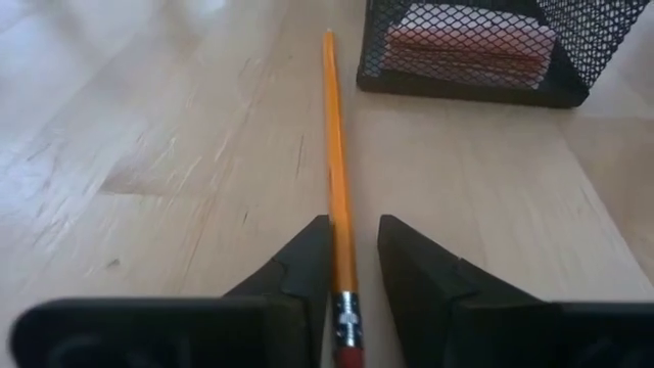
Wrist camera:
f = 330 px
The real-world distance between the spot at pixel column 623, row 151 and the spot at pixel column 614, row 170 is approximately 0.011 m.
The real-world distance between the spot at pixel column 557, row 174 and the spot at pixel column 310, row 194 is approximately 0.084 m.
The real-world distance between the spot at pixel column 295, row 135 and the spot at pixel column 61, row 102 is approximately 0.109 m.
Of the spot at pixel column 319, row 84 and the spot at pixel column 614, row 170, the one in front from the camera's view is the spot at pixel column 614, row 170.
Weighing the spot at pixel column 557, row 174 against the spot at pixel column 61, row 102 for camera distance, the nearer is the spot at pixel column 557, row 174.
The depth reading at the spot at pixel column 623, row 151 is 0.117 m.
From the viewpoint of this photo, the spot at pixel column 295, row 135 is 0.128 m away.
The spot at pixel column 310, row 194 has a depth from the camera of 0.111 m.
